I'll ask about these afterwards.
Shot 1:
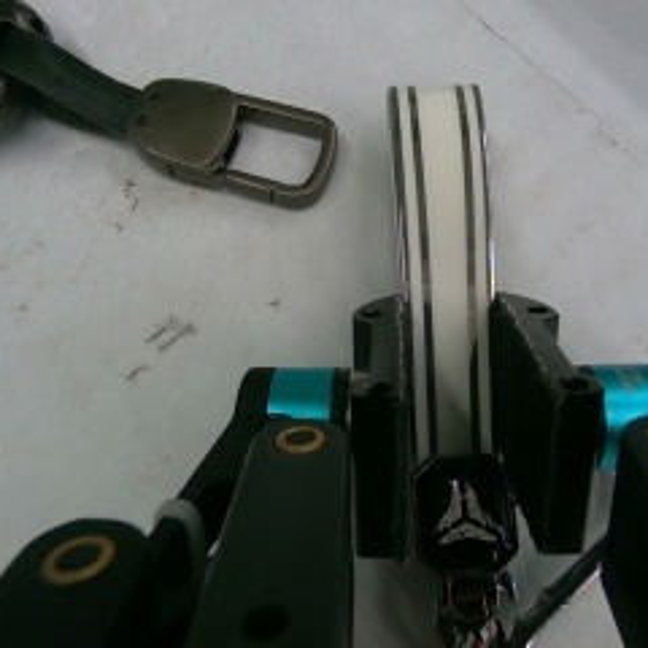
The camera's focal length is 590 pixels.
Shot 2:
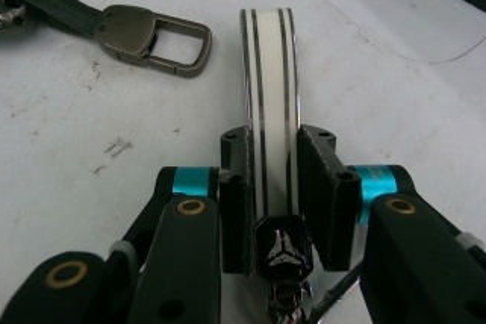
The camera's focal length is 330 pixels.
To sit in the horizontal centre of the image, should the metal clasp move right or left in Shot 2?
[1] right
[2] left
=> 1
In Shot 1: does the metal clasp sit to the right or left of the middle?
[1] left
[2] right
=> 1
